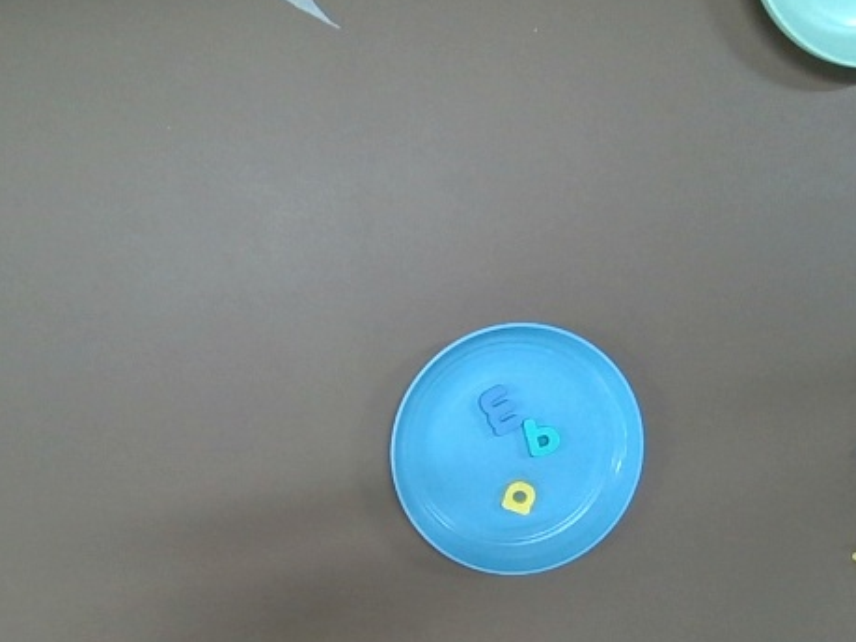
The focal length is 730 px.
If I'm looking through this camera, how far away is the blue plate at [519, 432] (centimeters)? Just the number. 57.5
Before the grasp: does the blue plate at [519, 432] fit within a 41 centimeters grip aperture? yep
